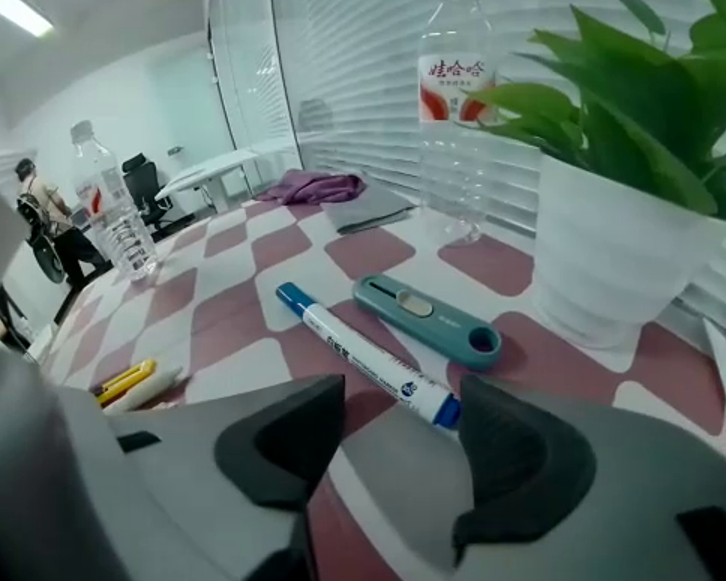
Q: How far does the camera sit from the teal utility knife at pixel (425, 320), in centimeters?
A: 12.8 cm.
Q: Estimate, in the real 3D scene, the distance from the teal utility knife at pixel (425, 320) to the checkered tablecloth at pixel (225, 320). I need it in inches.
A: 6.3 in.
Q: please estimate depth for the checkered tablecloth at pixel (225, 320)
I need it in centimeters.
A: 18.1 cm.
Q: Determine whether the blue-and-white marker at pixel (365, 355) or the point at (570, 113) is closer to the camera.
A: The point at (570, 113).
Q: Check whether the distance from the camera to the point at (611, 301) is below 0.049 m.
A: No.
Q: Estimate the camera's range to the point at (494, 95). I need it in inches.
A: 2.6 in.
